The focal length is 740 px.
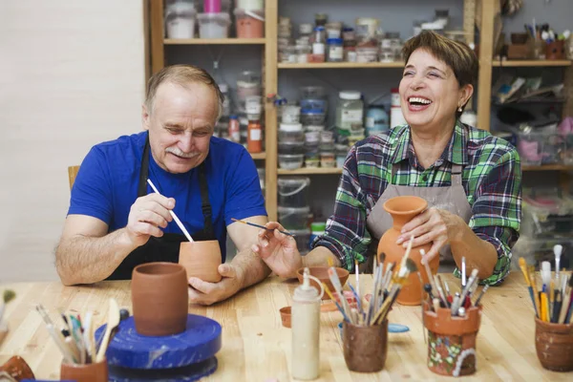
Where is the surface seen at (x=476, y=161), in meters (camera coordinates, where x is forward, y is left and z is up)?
(2.19, -0.56, 0.09)

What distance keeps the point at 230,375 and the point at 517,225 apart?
1.05m

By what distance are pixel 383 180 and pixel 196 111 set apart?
0.63m

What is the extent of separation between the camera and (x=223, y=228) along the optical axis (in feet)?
7.52

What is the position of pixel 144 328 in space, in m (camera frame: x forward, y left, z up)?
(1.33, 0.26, -0.25)

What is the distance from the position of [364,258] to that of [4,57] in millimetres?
1948

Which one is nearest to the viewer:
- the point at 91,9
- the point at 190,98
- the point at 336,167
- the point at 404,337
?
the point at 404,337

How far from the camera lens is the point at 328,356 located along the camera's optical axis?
4.70 feet

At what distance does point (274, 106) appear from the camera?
3727 mm

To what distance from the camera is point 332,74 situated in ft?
13.3

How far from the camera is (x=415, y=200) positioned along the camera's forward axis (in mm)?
1736

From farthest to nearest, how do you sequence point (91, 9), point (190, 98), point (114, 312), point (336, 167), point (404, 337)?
point (336, 167)
point (91, 9)
point (190, 98)
point (404, 337)
point (114, 312)

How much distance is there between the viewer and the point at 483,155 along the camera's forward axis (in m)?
2.18

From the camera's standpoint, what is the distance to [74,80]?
3.26 meters

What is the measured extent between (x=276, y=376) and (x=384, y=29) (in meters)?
2.99

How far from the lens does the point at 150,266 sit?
1.40 meters

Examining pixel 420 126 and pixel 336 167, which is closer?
pixel 420 126

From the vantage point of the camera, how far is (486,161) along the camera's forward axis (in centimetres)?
216

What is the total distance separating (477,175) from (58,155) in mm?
1930

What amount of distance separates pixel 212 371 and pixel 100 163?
968mm

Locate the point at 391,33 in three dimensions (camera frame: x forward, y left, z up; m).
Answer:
(3.82, -0.54, 0.81)

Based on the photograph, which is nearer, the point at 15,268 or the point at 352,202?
the point at 352,202

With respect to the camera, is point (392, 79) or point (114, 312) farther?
point (392, 79)
